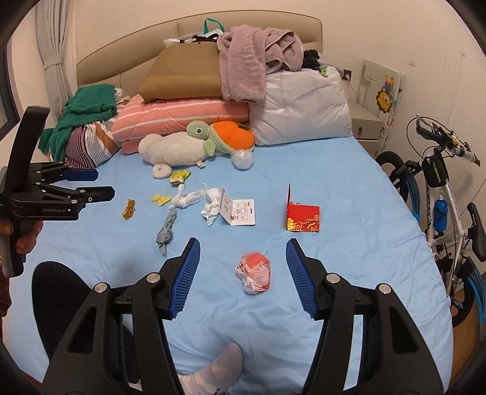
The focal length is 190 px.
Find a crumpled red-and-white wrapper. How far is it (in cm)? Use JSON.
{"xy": [254, 272], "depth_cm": 34.3}
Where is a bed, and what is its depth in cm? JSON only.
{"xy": [349, 188], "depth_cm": 55.1}
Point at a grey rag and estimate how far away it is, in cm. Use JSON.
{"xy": [166, 231], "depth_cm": 44.4}
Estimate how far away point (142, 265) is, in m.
0.404
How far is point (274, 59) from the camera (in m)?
0.546
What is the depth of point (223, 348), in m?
0.278
